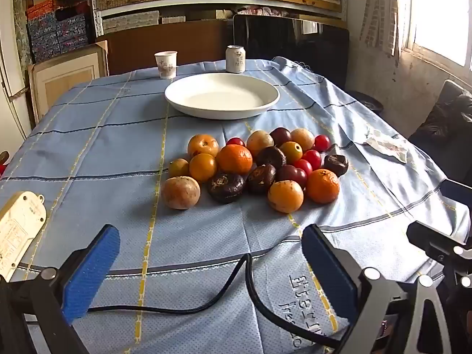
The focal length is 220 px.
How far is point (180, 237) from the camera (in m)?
0.223
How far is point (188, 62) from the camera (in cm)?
141.7
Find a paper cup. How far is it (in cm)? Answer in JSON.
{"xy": [165, 59], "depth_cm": 63.4}
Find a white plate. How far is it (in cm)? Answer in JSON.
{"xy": [206, 95], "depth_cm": 53.4}
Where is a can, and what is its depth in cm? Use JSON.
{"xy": [234, 54], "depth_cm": 66.0}
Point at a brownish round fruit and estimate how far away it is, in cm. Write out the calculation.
Location: (180, 191)
Edges: (161, 192), (200, 192)
Size in the image = 200 − 161 = 39 px
Physical size ≈ 4.4 cm
Depth = focal length × physical size ÷ size in the image = 220 × 4.4 ÷ 39 = 24.8 cm
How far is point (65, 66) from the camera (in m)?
1.193
